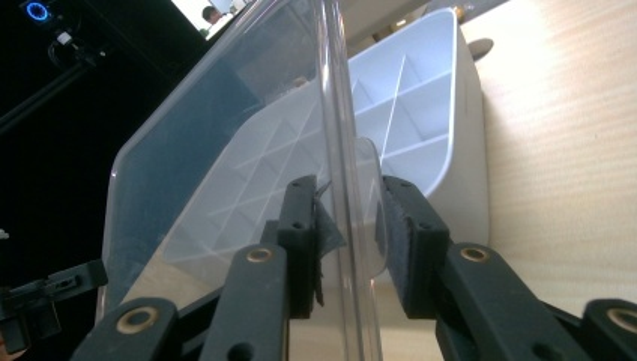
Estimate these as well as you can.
### Could you check which is nearer to the camera, the spot at x=495, y=188 or the spot at x=101, y=106? Return JSON.
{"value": "spot at x=495, y=188"}

### At what distance from the camera does the spot at x=604, y=15 appear? Measure in m. Return JSON.
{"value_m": 0.27}

### How far does the camera sit from the spot at x=172, y=77? Measure in m. Return JSON.
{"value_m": 1.68}

### Tell me the distance from the camera to the spot at x=74, y=18. Measure in m. Return JSON.
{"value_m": 1.59}

### Is the spot at x=352, y=196 at a shallower depth than the spot at x=81, y=112? Return JSON.
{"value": true}

### In the actual world, the spot at x=81, y=112 is how far from the spot at x=74, y=18? Measure in m. Return JSON.
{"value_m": 0.45}

